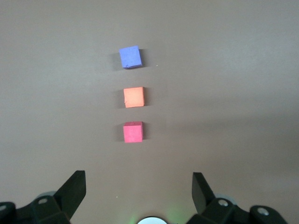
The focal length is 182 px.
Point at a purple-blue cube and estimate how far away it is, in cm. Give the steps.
Location: (130, 57)
Edge pixels: (128, 47), (132, 68)
Span in the image = sqrt((132 - 128)^2 + (68 - 47)^2) = 21 px
Real span ≈ 6.4 cm
Distance from the camera = focal length * real span / span in the image = 182 * 6.4 / 21 = 55.5 cm
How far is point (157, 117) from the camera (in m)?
0.663
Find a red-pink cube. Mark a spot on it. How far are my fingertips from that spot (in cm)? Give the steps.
Where the fingertips would meet: at (139, 182), depth ≈ 16.4 cm
Red-pink cube: at (132, 132), depth ≈ 61.4 cm
Ahead = object depth - fingertip depth = 61.4 - 16.4 = 45.0 cm
Right of the fingertips ≈ -5.1 cm
Down from the fingertips ≈ 0.0 cm
Total distance = sqrt(ahead^2 + right^2 + down^2) = sqrt(45.0^2 + (-5.1)^2 + 0.0^2) = 45.3 cm
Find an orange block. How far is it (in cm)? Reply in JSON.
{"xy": [133, 97], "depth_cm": 58.9}
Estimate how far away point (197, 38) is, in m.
0.616
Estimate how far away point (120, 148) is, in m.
0.684
